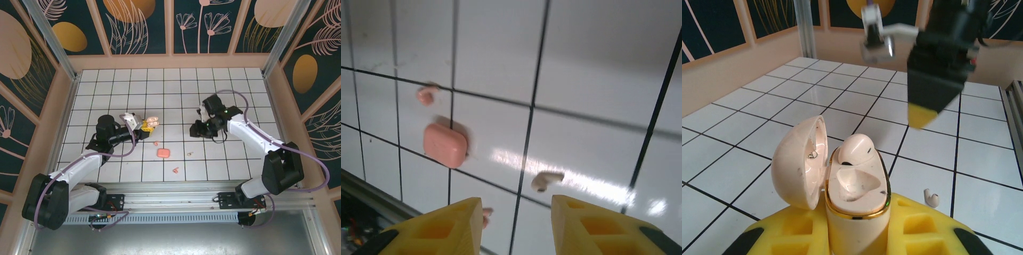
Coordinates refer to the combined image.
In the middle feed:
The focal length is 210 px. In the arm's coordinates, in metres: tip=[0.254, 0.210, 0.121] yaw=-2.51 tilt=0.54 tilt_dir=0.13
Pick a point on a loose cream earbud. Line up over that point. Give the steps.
Loose cream earbud: at (546, 181)
Going straight down, the gripper lands at: (573, 142)
Offset right in the picture ≈ -0.025 m
Offset up in the picture ≈ -0.043 m
Picture right, in the arm's axes = (cos(yaw), sin(yaw)) = (cos(-2.51), sin(-2.51)) = (-0.807, -0.590)
Picture up, in the arm's axes = (-sin(yaw), cos(yaw)) = (0.590, -0.807)
Move = offset right × picture right + offset up × picture up = -0.025 × (-0.807, -0.590) + (-0.043) × (0.590, -0.807) = (-0.005, 0.049) m
New position = tip + move = (0.254, 0.210) + (-0.005, 0.049) = (0.249, 0.259) m
Length of the move = √((-0.005)² + 0.049²) = 0.049 m
Lined up already (within 0.02 m)? 0.049 ≥ 0.02, so no
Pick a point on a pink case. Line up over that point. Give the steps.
Pink case: at (445, 145)
Going straight down, the gripper lands at: (573, 142)
Offset right in the picture ≈ -0.138 m
Offset up in the picture ≈ -0.012 m
Picture right, in the arm's axes = (cos(yaw), sin(yaw)) = (cos(-2.51), sin(-2.51)) = (-0.807, -0.590)
Picture up, in the arm's axes = (-sin(yaw), cos(yaw)) = (0.590, -0.807)
Move = offset right × picture right + offset up × picture up = -0.138 × (-0.807, -0.590) + (-0.012) × (0.590, -0.807) = (0.104, 0.091) m
New position = tip + move = (0.254, 0.210) + (0.104, 0.091) = (0.358, 0.301) m
Length of the move = √(0.104² + 0.091²) = 0.138 m
Lined up already (within 0.02 m)? 0.138 ≥ 0.02, so no
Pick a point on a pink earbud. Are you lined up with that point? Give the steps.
Pink earbud: at (425, 95)
Going straight down, the gripper lands at: (573, 142)
Offset right in the picture ≈ -0.173 m
Offset up in the picture ≈ 0.043 m
Picture right, in the arm's axes = (cos(yaw), sin(yaw)) = (cos(-2.51), sin(-2.51)) = (-0.807, -0.590)
Picture up, in the arm's axes = (-sin(yaw), cos(yaw)) = (0.590, -0.807)
Move = offset right × picture right + offset up × picture up = -0.173 × (-0.807, -0.590) + 0.043 × (0.590, -0.807) = (0.165, 0.067) m
New position = tip + move = (0.254, 0.210) + (0.165, 0.067) = (0.419, 0.277) m
Length of the move = √(0.165² + 0.067²) = 0.178 m
Lined up (within 0.02 m)? 0.178 ≥ 0.02, so no
